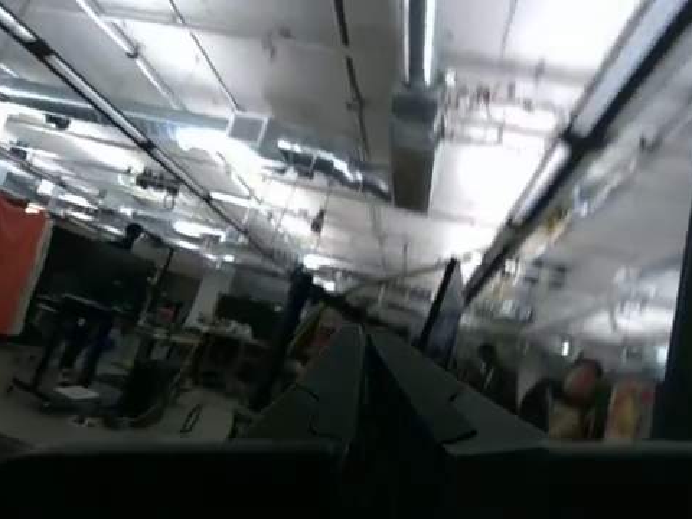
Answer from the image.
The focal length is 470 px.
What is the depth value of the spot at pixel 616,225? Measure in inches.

156.1 inches.

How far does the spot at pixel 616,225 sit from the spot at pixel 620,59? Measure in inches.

Around 71.9 inches, point to point.

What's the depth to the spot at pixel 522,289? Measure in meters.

5.034 meters.

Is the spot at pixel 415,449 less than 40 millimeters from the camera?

nope

